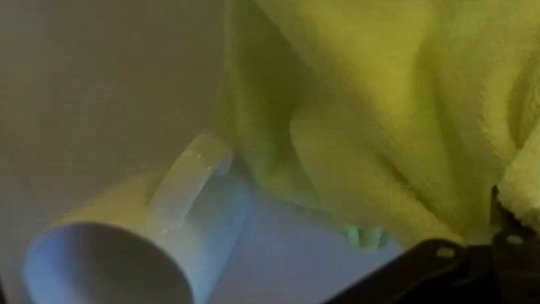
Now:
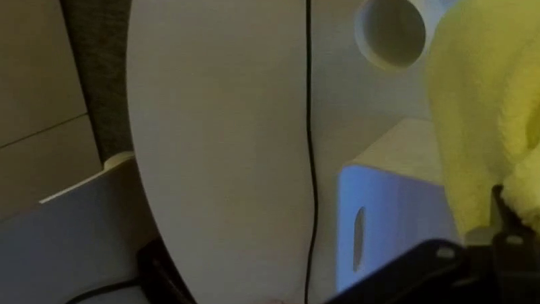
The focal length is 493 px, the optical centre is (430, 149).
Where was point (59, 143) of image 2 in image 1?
out of view
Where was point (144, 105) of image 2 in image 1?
out of view
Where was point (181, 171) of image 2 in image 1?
out of view
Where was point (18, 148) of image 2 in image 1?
out of view
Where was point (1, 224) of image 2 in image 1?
out of view
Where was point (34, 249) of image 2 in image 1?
out of view
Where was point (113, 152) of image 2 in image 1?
out of view
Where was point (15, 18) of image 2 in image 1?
out of view
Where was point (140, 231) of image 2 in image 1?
out of view
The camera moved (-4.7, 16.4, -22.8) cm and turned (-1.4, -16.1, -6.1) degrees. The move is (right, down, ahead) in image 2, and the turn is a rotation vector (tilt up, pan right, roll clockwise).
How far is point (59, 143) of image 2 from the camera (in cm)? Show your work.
Match in image 1: out of view, so can't triangulate
Depth ≈ 176.0 cm
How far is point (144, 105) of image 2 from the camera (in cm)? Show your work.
Match in image 1: out of view, so can't triangulate
Depth ≈ 81.4 cm
